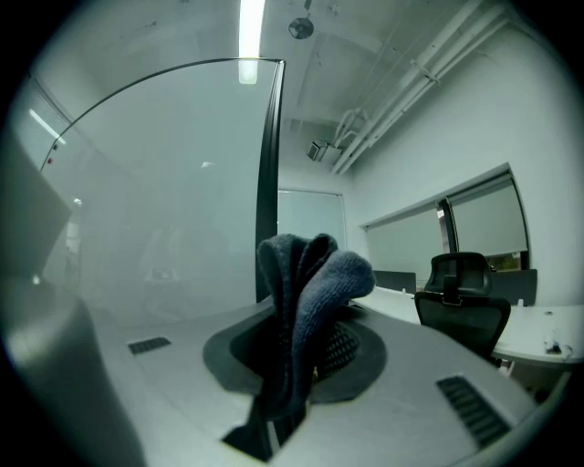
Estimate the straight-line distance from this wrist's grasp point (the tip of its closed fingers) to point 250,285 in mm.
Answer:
41

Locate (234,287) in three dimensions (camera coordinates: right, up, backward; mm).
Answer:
(-60, -52, -120)

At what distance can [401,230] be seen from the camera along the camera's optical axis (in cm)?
162.0

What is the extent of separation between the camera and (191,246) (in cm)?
11.9

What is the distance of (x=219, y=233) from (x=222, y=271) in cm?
3.7

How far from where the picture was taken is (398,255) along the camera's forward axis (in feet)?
5.38

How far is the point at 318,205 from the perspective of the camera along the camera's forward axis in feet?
7.75

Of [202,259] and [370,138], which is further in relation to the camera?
[370,138]

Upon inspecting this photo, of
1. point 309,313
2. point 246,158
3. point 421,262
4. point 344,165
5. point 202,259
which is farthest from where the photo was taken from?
point 344,165

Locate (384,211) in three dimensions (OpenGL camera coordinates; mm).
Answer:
(1273, 330, -1812)

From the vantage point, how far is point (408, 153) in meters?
1.29

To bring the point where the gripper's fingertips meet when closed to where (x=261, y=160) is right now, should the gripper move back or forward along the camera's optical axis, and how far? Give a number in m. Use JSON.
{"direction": "forward", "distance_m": 0.041}

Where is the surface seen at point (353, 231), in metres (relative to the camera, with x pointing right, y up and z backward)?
(0.984, 0.043, -2.320)

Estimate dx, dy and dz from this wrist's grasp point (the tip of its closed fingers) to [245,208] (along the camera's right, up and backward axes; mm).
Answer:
(-46, 79, -28)

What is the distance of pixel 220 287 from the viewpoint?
0.12 meters

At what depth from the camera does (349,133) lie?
1.70 meters

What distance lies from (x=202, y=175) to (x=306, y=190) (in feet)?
7.66

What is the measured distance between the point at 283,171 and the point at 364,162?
1465 mm

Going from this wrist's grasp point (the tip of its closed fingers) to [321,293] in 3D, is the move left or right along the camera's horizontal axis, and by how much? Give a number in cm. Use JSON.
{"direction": "right", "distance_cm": 1.9}

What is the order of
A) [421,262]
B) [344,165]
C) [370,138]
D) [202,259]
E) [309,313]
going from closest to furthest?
[309,313]
[202,259]
[421,262]
[370,138]
[344,165]

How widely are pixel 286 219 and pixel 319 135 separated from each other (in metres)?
1.78

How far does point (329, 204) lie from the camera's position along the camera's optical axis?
2391 millimetres

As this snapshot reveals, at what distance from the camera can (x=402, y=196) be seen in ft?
4.86

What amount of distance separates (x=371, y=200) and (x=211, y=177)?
2.38 meters

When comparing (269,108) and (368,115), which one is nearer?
(269,108)

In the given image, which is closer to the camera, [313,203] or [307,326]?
[307,326]

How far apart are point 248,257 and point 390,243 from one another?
219.5 cm
